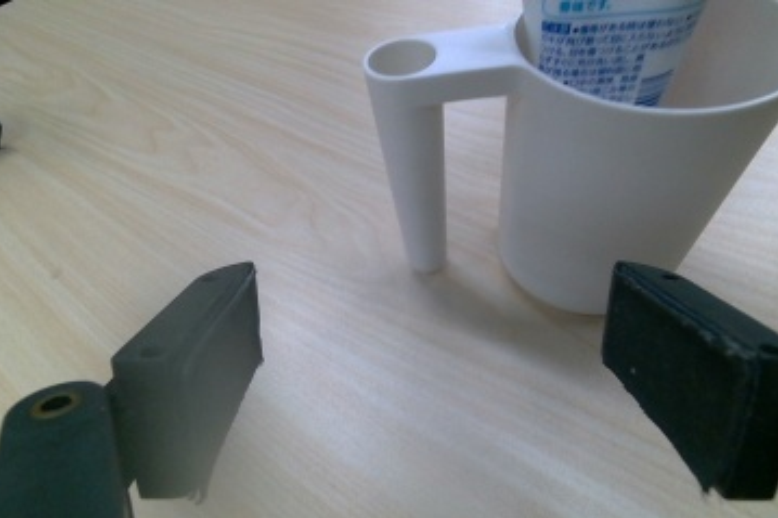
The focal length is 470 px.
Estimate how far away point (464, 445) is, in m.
0.161
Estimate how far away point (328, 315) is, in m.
0.201
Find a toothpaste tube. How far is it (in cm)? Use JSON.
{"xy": [607, 44], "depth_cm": 11.8}
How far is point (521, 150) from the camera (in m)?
0.144
